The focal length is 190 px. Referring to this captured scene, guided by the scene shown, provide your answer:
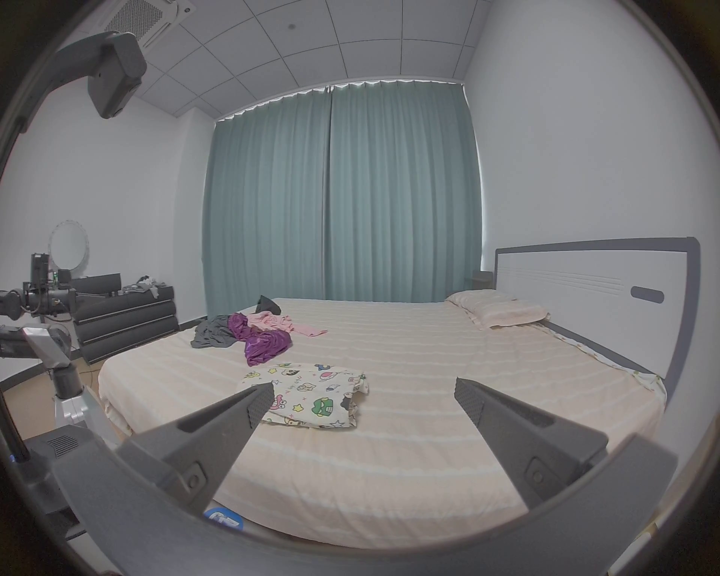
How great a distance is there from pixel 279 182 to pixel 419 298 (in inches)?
76.34

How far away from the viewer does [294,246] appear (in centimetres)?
195.2

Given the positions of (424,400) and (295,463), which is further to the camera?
(424,400)

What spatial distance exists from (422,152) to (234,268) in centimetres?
244.8

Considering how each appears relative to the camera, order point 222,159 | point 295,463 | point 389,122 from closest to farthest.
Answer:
point 295,463, point 389,122, point 222,159

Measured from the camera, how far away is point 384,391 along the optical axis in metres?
0.469

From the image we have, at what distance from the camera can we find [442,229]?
5.734 ft

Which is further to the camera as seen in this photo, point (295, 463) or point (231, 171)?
point (231, 171)

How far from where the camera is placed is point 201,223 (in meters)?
2.037

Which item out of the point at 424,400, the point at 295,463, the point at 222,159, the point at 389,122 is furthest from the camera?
the point at 222,159

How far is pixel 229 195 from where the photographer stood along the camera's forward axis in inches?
77.78

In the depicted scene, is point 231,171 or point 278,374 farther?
point 231,171

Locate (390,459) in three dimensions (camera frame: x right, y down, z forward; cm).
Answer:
(5.3, 29.4, 26.7)

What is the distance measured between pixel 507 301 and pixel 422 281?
3.062 ft

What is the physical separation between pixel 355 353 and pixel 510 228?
56.60 inches

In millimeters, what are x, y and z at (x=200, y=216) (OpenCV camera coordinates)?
(-2075, -945, 2003)

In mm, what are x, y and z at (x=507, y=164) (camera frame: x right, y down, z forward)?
(1143, -958, 1116)

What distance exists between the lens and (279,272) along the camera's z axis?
201.9 centimetres

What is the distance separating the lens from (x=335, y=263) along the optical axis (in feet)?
6.274

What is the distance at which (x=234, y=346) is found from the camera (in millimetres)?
705

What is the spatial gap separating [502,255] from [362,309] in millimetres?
1188

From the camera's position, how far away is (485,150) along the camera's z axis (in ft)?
4.571

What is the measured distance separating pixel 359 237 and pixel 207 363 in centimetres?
159.7
